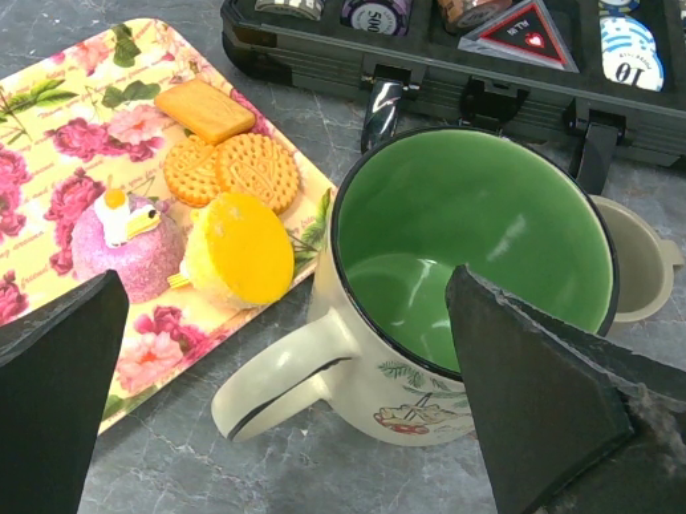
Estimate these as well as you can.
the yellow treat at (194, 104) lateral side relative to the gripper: left
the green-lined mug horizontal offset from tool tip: right 2.9 in
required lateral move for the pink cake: left
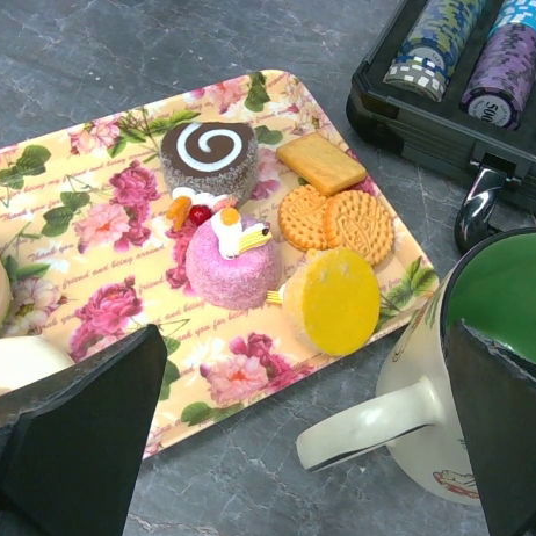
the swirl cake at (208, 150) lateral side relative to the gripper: left
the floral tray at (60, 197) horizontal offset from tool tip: left 6.1 in
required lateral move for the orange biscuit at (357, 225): right
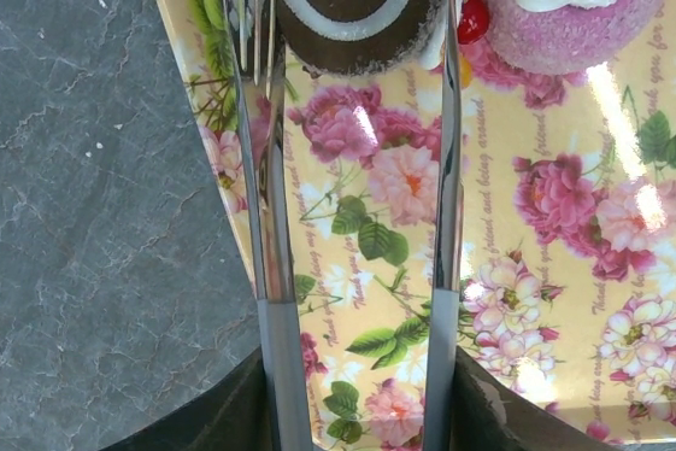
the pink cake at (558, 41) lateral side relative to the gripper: right
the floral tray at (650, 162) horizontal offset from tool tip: right 4.2 in
